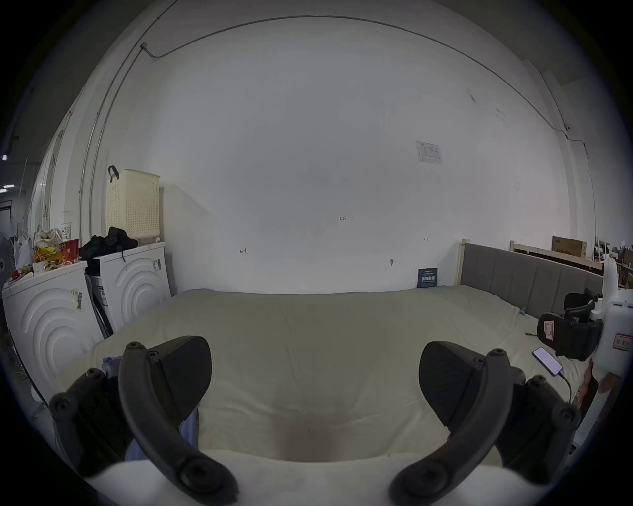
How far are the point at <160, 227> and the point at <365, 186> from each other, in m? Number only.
1.559
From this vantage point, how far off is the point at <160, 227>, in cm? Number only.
112.6
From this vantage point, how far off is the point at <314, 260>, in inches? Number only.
46.4
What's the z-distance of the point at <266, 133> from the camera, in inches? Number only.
41.3
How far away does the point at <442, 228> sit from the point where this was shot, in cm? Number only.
116.4
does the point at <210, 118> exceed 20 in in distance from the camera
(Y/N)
Y
